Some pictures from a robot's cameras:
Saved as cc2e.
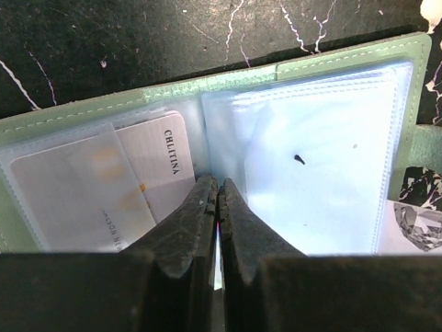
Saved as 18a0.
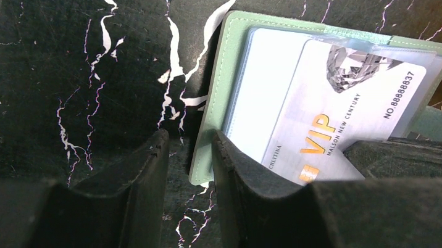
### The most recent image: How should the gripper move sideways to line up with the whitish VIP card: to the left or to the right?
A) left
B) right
B)

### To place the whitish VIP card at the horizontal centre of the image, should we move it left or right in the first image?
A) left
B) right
A)

